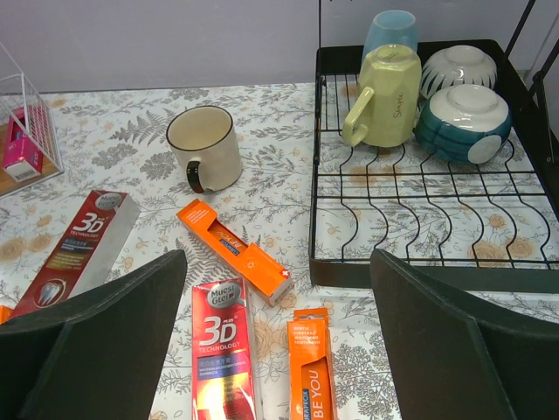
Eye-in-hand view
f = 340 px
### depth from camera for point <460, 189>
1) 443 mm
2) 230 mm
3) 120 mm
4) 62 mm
1

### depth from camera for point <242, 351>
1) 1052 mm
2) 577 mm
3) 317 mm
3

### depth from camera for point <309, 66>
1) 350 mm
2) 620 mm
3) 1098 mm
2

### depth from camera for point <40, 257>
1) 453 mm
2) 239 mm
1

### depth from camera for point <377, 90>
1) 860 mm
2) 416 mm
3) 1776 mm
2

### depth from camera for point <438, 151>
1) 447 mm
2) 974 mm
1

